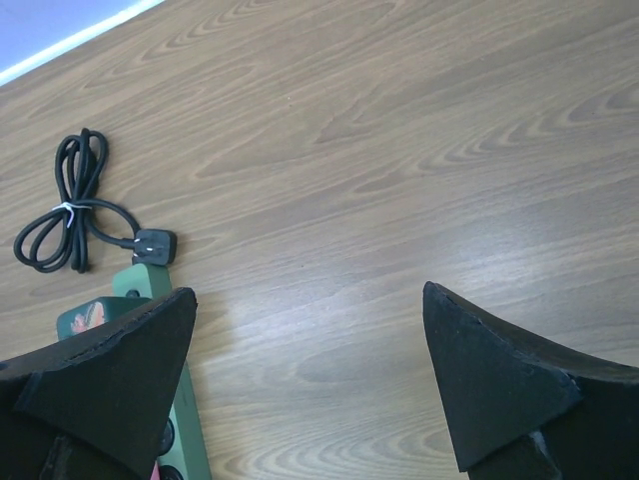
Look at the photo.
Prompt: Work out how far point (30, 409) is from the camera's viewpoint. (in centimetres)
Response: ~6.6 cm

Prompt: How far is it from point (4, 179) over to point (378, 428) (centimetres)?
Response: ~55.3 cm

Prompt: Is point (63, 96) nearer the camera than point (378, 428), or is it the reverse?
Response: Point (378, 428)

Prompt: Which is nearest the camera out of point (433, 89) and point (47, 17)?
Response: Point (433, 89)

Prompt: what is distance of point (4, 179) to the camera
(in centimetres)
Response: ~51.2 cm

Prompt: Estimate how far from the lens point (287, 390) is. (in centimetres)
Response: ~34.1 cm

